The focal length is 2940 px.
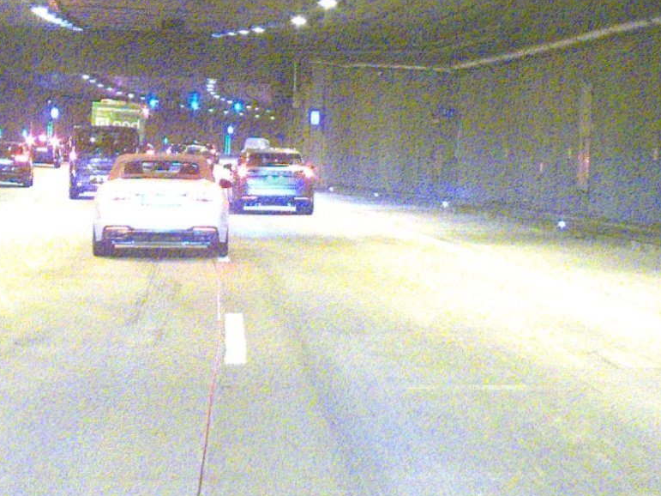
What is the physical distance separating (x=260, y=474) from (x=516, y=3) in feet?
189

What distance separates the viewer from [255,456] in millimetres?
14242

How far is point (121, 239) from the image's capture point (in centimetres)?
3830

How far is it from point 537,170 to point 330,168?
657 centimetres

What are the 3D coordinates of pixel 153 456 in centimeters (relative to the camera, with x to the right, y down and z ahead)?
(-86, 101, 1432)

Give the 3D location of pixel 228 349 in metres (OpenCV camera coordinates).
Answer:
(-0.73, 0.73, 21.17)

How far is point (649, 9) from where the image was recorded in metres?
53.4

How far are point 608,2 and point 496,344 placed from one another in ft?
121

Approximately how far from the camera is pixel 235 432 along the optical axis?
50.4ft

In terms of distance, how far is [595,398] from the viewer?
1742 cm

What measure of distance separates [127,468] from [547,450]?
84.7 inches

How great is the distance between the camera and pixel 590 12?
60734 millimetres

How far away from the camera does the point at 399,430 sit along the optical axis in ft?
51.0

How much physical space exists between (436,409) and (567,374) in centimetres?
280

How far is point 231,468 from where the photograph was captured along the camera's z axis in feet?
45.1

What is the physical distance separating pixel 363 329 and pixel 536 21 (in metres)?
43.1

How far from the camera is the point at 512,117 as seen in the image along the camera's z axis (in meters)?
73.8

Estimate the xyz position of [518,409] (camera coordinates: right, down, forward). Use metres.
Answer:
(1.07, 0.91, 16.71)
